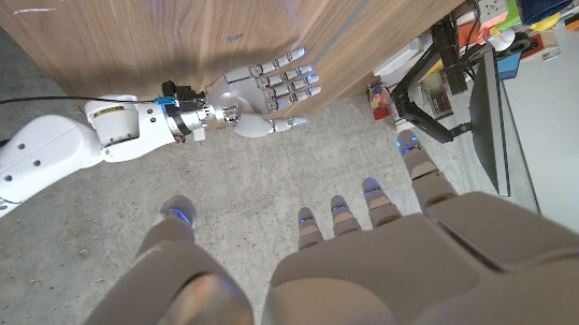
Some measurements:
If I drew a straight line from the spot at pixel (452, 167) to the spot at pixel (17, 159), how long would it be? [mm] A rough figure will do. 1714 mm
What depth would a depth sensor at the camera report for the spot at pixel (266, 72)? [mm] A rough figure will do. 461 mm
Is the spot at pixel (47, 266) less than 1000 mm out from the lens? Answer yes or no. yes
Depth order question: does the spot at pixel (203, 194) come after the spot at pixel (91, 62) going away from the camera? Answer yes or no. yes
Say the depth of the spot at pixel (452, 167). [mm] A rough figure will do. 1393 mm
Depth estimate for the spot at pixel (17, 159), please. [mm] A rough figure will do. 337 mm
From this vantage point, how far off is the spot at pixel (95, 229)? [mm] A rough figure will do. 680 mm
